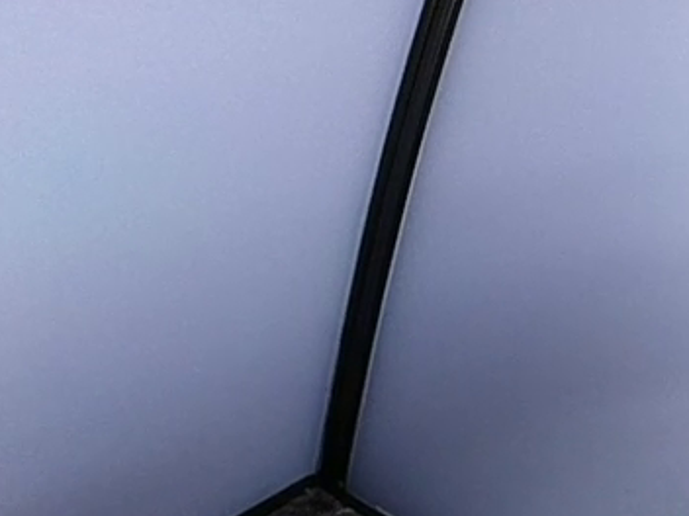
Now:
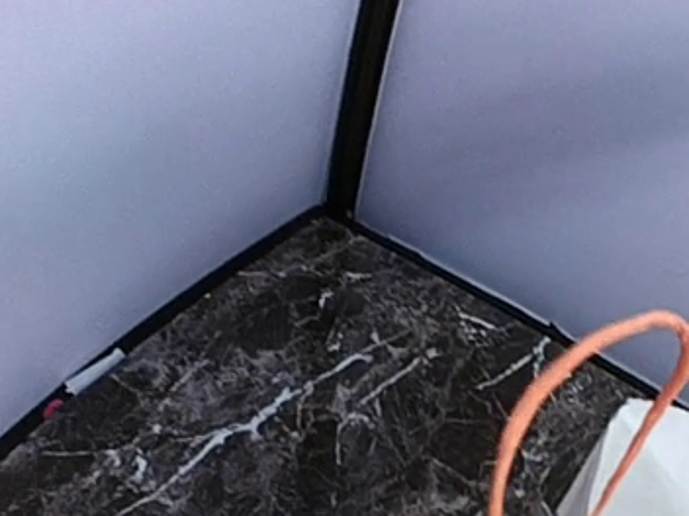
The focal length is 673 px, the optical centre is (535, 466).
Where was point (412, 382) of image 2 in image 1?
out of view
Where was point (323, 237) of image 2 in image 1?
[315, 507]
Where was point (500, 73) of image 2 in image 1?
[470, 364]
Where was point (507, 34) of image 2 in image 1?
[476, 328]
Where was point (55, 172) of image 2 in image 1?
[81, 431]
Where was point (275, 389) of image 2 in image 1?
out of view
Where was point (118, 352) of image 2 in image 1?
out of view
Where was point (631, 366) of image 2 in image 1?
out of view
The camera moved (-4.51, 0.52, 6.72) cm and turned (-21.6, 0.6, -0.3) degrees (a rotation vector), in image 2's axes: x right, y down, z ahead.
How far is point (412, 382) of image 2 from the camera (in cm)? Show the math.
Match in image 1: out of view, so can't triangulate
Depth by eye ≈ 59.2 cm
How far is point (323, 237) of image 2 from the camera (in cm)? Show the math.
Match in image 1: (315, 507)
Lens distortion: too large to triangulate
Depth by eye ≈ 67.8 cm
